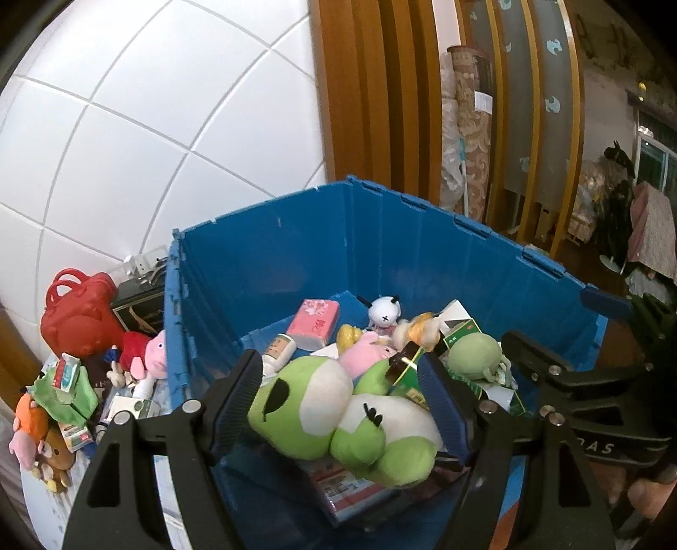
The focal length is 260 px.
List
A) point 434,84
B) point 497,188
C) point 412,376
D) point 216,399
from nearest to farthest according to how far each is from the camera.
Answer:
point 216,399 < point 412,376 < point 434,84 < point 497,188

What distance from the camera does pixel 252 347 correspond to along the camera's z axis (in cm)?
56.5

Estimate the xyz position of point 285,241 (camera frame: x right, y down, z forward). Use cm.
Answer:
(-11.1, -9.5, 54.5)

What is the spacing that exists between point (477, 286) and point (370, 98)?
0.663 meters

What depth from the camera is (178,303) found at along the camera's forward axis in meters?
0.231

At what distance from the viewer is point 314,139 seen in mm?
777

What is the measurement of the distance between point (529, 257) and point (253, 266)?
0.497 meters

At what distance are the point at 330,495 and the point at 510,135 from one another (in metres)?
1.486

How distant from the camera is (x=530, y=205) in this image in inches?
37.62

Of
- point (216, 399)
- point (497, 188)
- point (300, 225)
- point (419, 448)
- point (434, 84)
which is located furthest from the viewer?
point (497, 188)

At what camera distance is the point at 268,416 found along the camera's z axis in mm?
209

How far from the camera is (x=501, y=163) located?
1.019 m

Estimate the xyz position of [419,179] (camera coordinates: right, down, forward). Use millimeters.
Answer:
(321, -412, 916)

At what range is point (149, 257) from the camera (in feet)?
2.215

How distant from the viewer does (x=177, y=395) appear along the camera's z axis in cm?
14.7

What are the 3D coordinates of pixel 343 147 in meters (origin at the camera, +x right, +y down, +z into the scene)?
(0.020, -0.434, 0.739)

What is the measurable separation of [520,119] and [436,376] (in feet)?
4.563

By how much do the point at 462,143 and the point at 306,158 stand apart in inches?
26.62

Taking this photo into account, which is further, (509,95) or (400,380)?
(509,95)

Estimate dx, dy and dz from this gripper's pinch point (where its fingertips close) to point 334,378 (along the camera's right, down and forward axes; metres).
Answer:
(-0.002, 0.055, 0.111)

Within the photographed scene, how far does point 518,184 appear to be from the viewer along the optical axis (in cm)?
102.2

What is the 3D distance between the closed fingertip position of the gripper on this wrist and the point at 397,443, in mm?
129

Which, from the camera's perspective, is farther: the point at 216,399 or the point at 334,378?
the point at 334,378

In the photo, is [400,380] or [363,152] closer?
[400,380]

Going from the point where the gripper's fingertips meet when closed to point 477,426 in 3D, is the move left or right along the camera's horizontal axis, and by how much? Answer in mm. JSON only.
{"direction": "right", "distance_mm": 47}

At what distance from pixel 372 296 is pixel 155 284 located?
1.678 ft

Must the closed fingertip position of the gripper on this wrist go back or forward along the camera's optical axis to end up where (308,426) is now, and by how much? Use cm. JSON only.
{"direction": "forward", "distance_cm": 7.1}
